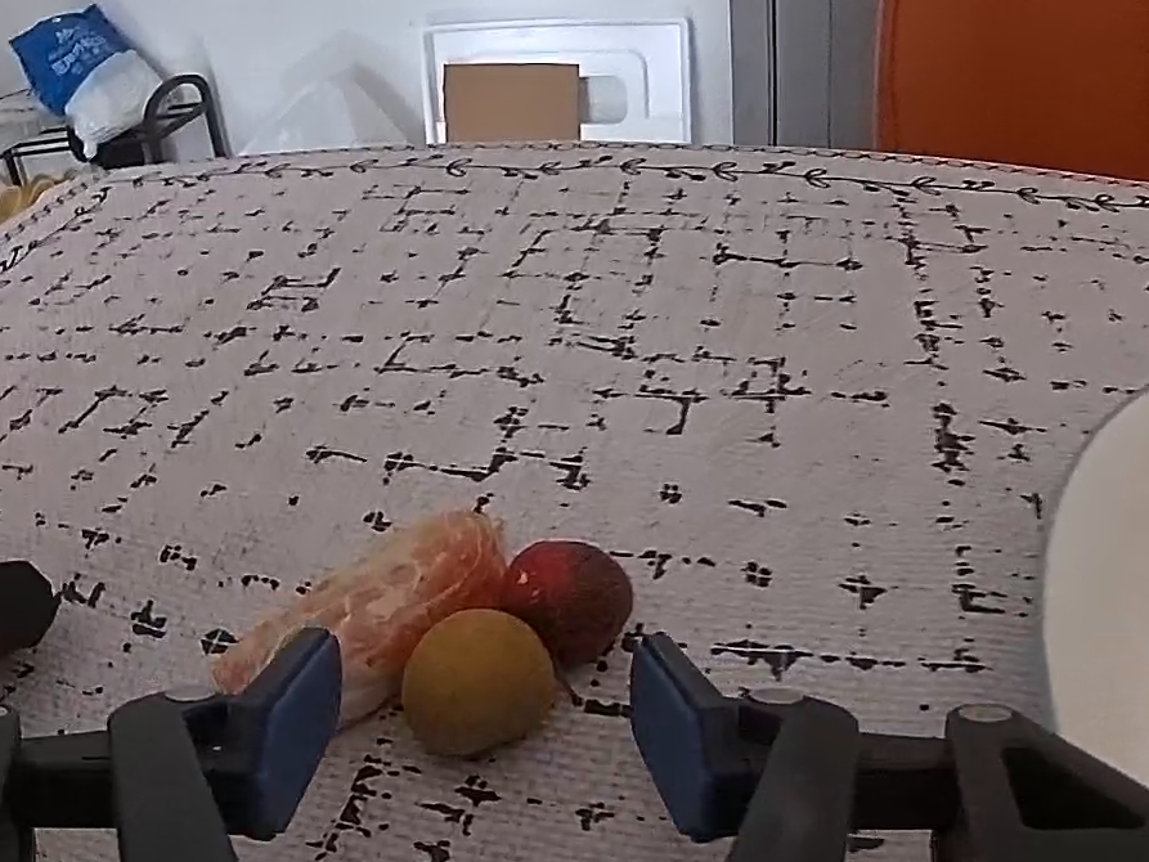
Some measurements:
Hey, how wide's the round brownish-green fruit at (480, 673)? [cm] 2.7 cm
